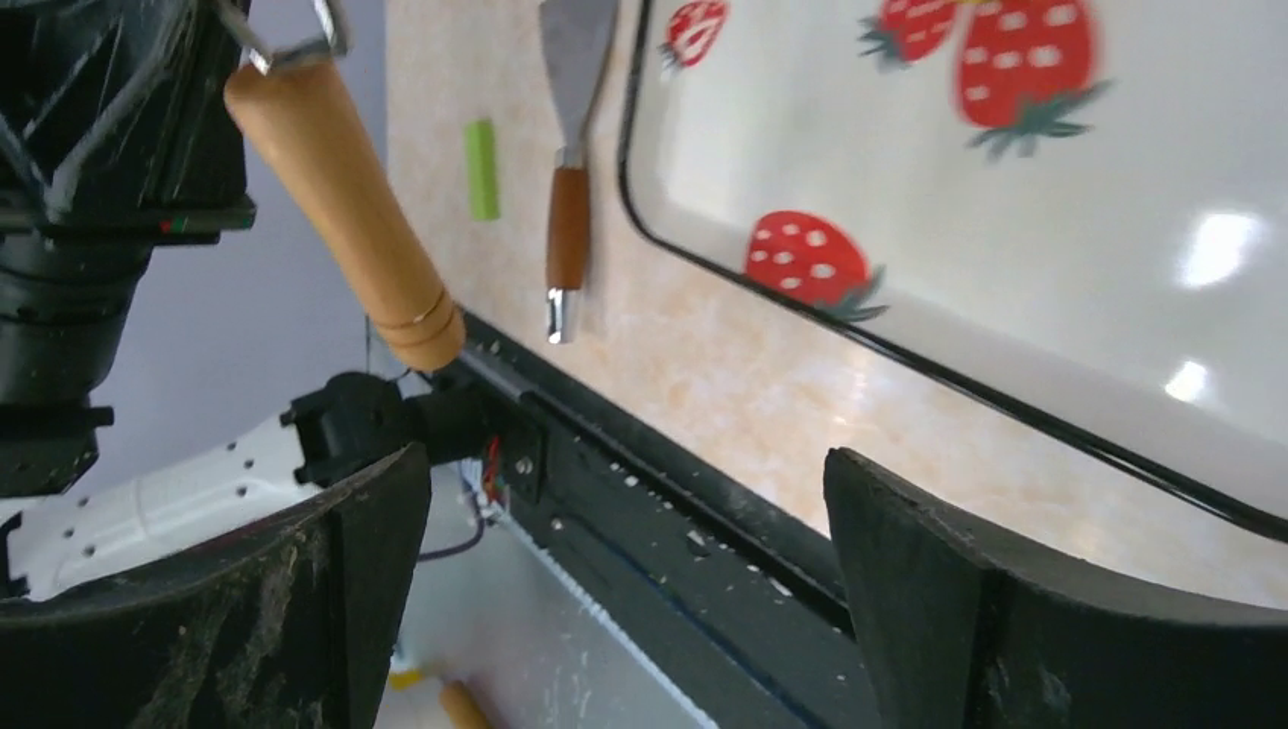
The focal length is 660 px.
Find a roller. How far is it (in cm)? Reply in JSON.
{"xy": [292, 110], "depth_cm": 16.7}
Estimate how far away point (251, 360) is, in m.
0.726
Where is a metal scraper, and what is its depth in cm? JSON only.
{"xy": [574, 67], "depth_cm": 41.4}
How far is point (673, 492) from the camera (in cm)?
41.3
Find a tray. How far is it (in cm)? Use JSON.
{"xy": [981, 175], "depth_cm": 23.9}
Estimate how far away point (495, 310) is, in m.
0.547
